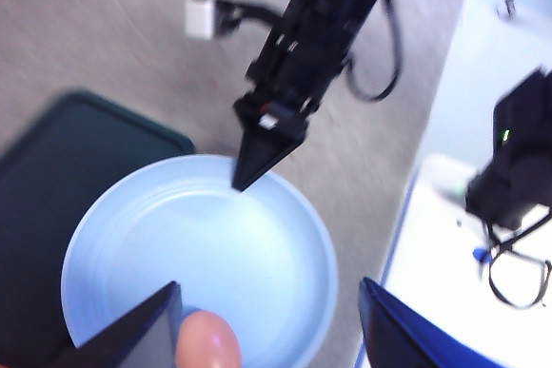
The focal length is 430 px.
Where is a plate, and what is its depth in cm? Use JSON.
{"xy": [248, 254], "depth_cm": 35.7}
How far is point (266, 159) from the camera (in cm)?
34.0
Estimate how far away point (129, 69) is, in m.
0.52
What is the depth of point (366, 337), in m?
0.12
